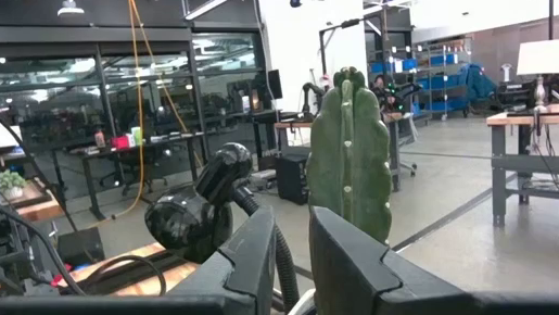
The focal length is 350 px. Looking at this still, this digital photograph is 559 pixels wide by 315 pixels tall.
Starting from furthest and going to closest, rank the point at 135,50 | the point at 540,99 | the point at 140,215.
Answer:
the point at 135,50 → the point at 140,215 → the point at 540,99

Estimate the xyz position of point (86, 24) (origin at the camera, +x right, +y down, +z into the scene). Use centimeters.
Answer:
(-242.8, -167.0, 433.7)

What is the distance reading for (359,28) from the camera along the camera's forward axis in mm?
4805

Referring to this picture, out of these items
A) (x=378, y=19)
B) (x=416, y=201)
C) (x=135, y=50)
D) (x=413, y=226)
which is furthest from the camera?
(x=378, y=19)

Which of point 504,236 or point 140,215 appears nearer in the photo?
point 504,236

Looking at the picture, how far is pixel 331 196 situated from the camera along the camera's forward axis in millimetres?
290

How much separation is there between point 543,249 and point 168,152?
4155 mm

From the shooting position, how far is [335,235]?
3.24 inches

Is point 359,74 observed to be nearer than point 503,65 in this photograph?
Yes

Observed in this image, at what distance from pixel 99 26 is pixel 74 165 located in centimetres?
180.3

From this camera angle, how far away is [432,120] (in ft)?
19.396

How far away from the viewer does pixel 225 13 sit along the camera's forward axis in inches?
208.59

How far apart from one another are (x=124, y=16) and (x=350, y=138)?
513.2 centimetres

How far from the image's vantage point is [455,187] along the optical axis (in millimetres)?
3711

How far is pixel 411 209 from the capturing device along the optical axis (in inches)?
129.70

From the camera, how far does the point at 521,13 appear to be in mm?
4890

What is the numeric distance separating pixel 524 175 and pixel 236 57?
4.008 m

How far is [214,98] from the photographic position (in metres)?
5.253

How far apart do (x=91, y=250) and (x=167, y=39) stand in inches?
146.88

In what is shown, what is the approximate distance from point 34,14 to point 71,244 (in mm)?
3482

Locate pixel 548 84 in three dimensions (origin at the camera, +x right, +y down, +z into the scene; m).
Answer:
(1.818, -0.494, 2.460)

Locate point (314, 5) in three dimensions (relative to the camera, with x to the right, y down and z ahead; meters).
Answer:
(0.496, -2.189, 5.170)

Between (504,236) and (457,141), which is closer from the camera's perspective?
(504,236)
